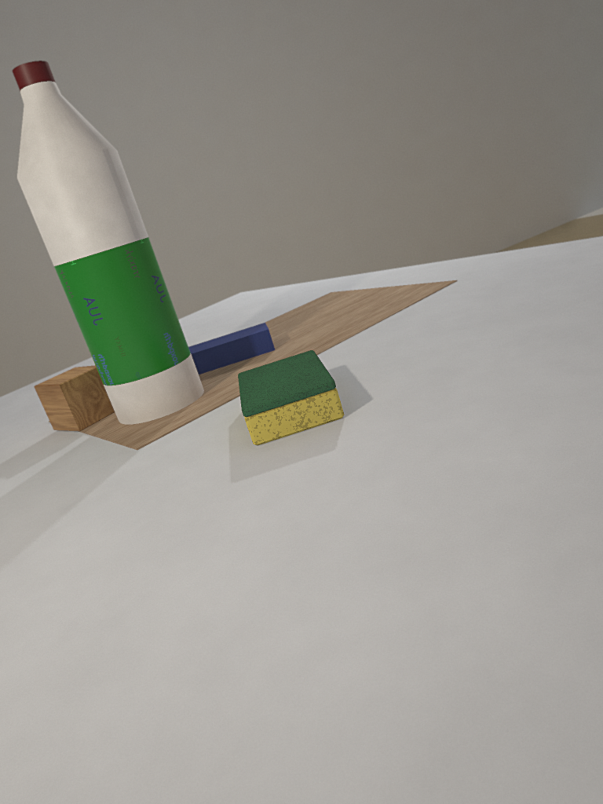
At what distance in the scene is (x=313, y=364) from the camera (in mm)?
481

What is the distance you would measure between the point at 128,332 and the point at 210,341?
0.176 metres

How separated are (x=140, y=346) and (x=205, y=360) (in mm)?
136

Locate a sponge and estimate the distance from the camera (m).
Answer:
(288, 397), 0.426 m

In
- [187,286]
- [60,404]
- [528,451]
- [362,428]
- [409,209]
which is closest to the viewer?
[528,451]

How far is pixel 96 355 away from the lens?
559mm

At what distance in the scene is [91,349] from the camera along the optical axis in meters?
0.561

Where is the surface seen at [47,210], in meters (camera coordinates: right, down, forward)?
(-0.212, -0.160, 0.509)

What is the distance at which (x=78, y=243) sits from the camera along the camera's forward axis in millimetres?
514

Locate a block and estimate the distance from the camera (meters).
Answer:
(232, 348), 0.677 meters

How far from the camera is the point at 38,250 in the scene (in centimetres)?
297.0

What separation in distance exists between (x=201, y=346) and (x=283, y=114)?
3167mm

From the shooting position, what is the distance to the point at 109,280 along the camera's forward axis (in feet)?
1.725

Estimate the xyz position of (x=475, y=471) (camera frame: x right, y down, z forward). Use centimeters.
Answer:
(9.0, 3.6, 31.6)

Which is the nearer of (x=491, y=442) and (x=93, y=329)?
(x=491, y=442)

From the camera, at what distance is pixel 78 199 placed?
19.85 inches

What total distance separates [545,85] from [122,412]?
4.771 meters

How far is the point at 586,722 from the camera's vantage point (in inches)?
6.74

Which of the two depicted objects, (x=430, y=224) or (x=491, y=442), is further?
(x=430, y=224)
